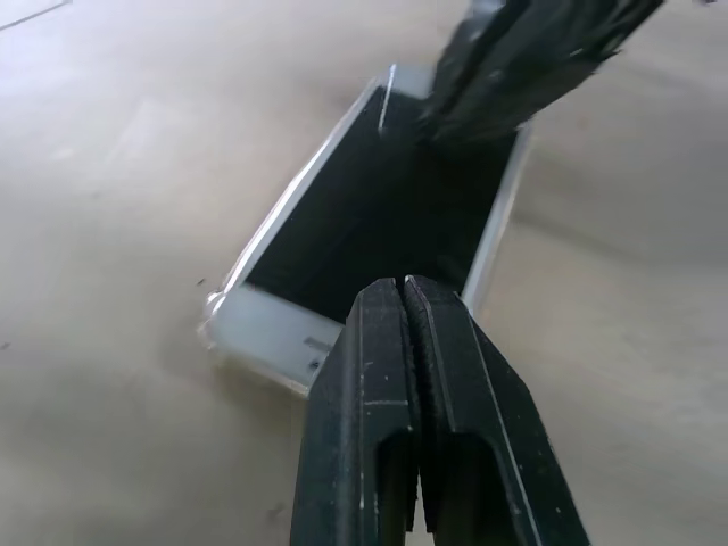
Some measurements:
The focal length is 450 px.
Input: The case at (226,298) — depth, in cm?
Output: The case at (226,298) sits about 10.5 cm away.
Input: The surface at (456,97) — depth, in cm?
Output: The surface at (456,97) sits about 11.8 cm away.
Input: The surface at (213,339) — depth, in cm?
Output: The surface at (213,339) sits about 10.1 cm away.
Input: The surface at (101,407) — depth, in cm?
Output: The surface at (101,407) sits about 9.4 cm away.
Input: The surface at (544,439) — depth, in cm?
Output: The surface at (544,439) sits about 5.7 cm away.
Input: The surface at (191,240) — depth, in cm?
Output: The surface at (191,240) sits about 11.7 cm away.
